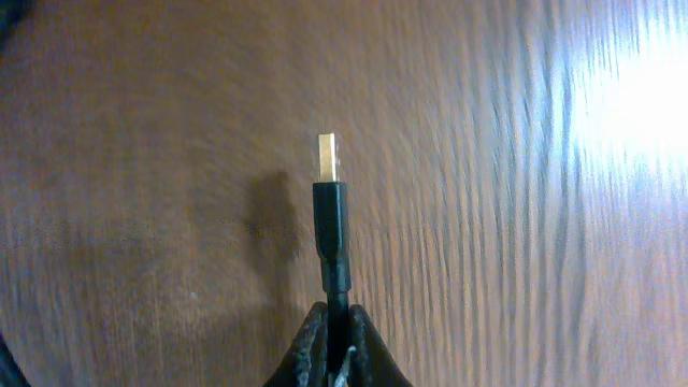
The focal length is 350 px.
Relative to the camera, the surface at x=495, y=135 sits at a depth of 11.7 centimeters.
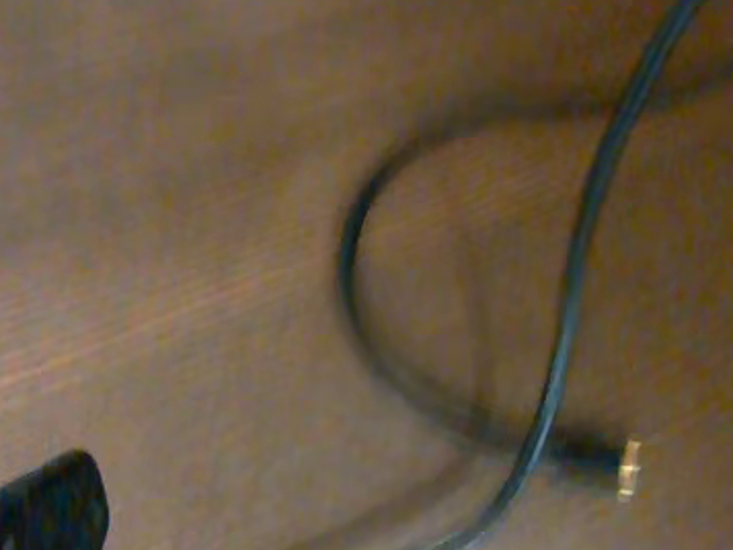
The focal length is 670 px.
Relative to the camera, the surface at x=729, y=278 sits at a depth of 23.6 centimeters.
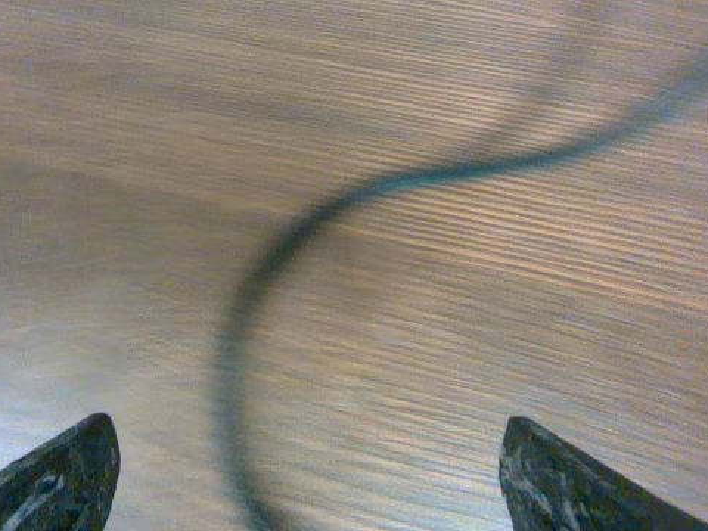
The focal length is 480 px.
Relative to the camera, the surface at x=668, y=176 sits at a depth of 17.1 centimeters.
